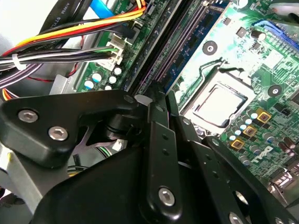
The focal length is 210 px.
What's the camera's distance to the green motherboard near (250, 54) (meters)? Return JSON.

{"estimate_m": 0.171}

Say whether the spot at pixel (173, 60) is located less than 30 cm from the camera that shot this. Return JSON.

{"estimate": true}

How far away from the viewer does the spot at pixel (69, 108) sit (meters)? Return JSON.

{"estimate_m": 0.086}

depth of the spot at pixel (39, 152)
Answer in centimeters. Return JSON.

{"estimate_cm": 6.7}

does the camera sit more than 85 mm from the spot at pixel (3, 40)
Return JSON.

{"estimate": true}

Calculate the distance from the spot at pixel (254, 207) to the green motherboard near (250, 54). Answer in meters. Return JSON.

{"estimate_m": 0.126}

